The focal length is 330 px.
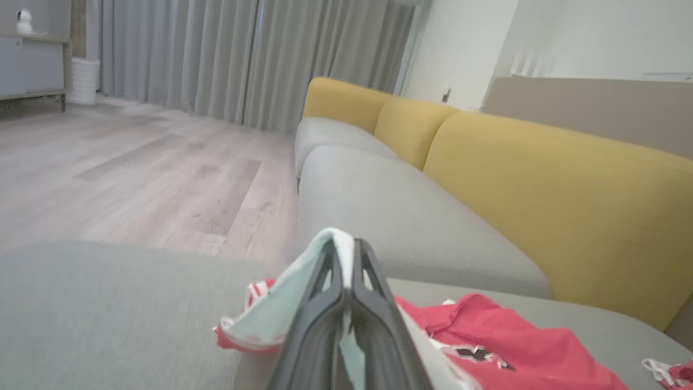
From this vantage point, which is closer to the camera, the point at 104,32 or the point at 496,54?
the point at 496,54

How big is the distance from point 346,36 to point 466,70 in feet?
5.686

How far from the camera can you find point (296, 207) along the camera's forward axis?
1.690m

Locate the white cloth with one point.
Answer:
(292, 288)

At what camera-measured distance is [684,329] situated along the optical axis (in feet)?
2.365

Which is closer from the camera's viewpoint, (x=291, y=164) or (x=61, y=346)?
(x=61, y=346)

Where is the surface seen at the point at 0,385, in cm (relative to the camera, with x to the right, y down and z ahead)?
(-25.3, 13.8, 20.9)

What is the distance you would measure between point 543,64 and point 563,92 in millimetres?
630

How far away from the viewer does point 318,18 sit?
3386 mm

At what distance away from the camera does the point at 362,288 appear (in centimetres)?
8.1

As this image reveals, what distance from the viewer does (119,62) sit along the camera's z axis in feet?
10.752

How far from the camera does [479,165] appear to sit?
1226 millimetres

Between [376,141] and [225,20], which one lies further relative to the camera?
[225,20]

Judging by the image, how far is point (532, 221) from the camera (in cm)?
90.2

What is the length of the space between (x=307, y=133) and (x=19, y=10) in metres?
2.002

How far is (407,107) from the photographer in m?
2.146

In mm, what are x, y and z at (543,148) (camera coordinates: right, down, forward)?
(571, -134, 941)

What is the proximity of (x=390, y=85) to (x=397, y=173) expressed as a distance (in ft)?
8.763
